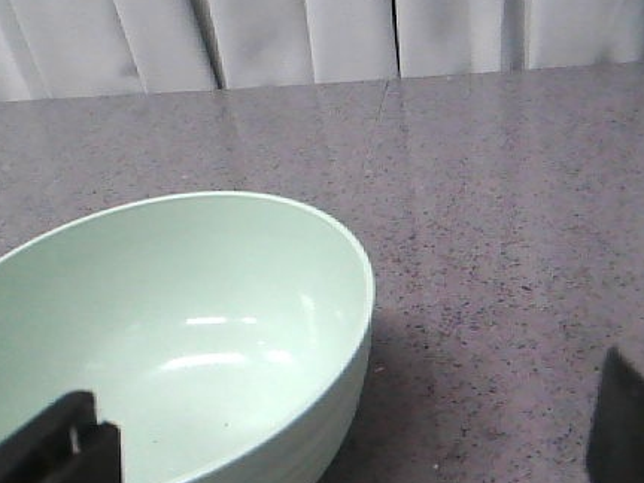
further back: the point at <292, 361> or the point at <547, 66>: the point at <547, 66>
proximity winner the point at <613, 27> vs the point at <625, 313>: the point at <625, 313>
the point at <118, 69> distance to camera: 810 millimeters
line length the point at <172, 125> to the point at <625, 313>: 479 millimeters
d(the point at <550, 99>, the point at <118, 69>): 458 millimeters
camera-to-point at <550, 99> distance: 668 millimeters
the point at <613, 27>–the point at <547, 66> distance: 68 millimeters
